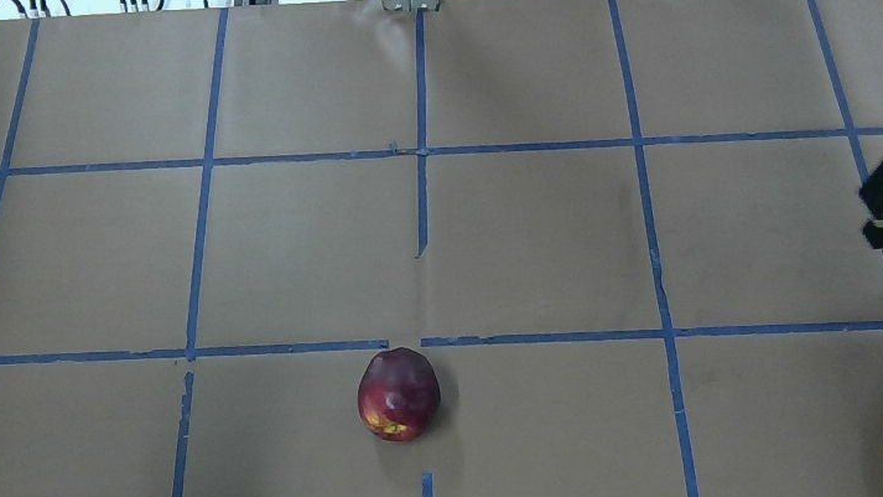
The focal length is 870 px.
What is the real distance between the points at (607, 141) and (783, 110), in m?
0.203
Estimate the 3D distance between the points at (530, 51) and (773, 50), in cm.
28.2
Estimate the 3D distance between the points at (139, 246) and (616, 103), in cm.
56.1
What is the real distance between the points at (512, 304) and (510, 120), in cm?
23.5
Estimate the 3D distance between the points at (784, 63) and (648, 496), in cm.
55.1
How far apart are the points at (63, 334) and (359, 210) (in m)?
0.341
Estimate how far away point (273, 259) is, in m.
0.937
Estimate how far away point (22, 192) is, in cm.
99.0
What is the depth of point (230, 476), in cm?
83.6
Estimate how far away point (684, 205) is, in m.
0.936
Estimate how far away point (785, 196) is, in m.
0.934
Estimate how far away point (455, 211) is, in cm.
94.5
